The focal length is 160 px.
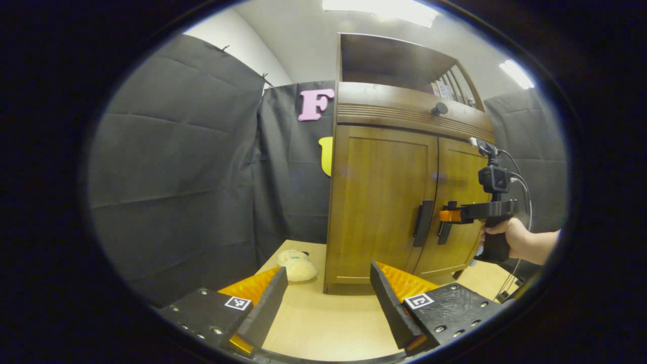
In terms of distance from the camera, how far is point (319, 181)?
121.4 centimetres

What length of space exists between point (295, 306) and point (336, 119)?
71.2 centimetres

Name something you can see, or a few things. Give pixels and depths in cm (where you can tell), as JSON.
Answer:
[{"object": "round knob", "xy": [438, 107], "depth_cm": 31.4}, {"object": "light table", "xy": [323, 323]}, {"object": "cream plush toy", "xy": [298, 266], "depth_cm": 54.1}, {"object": "wooden shoe cabinet", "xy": [384, 167], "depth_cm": 40.8}]

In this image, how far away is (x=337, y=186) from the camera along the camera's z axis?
42.9 centimetres

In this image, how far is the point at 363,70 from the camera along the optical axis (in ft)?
2.248

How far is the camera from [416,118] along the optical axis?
382mm

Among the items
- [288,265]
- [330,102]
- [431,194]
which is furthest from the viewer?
[330,102]

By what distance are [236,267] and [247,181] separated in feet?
2.549

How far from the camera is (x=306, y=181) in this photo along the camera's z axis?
1.222m

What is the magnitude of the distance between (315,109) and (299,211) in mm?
953

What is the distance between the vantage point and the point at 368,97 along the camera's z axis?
0.390 m

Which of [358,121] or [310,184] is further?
[310,184]

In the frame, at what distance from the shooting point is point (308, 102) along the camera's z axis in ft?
3.979

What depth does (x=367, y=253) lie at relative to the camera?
1.461 feet

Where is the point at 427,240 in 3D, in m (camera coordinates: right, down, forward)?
(0.326, 0.200, 0.405)

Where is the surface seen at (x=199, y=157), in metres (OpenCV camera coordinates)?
(-0.748, -0.185, 0.748)

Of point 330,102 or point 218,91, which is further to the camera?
point 330,102

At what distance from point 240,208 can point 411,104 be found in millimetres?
1223
